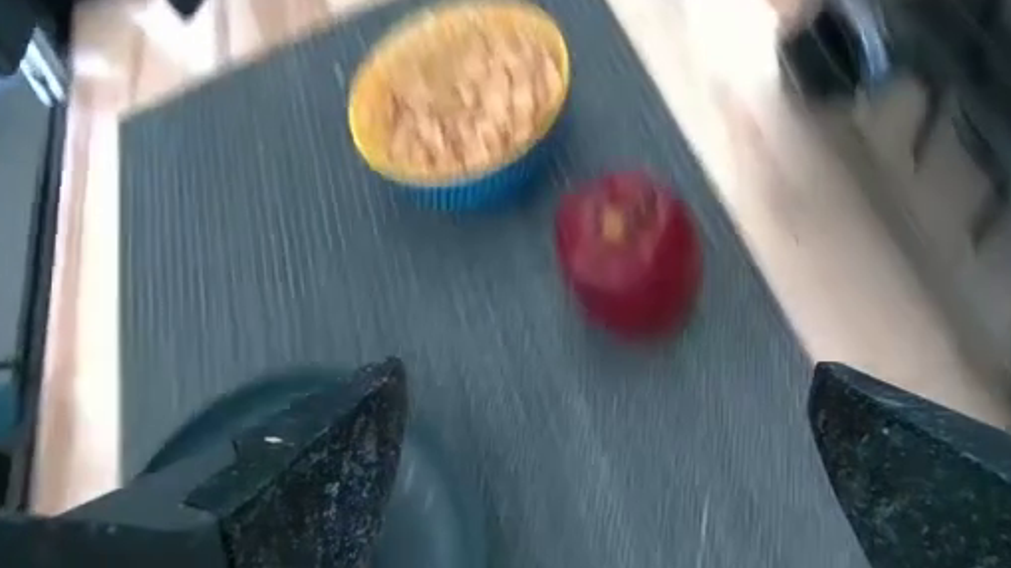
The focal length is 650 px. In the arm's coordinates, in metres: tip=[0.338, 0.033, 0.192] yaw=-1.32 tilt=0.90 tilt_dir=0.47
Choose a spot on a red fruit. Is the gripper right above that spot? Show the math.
Red fruit: pixel (630, 261)
Spot straight below the gripper: (699, 537)
Error right in the picture ≈ -0.011 m
Error up in the picture ≈ 0.093 m
Picture right, in the arm's axes = (cos(yaw), sin(yaw)) = (cos(-1.32), sin(-1.32)) = (0.248, -0.969)
Picture up, in the arm's axes = (-sin(yaw), cos(yaw)) = (0.969, 0.248)
Move = error right × picture right + error up × picture up = -0.011 × (0.248, -0.969) + 0.093 × (0.969, 0.248) = (0.087, 0.034) m
New position = tip + move = (0.338, 0.033) + (0.087, 0.034) = (0.425, 0.067) m
Distance to move = √(0.087² + 0.034²) = 0.093 m
Lined up (within 0.02 m)? 0.093 ≥ 0.02, so no
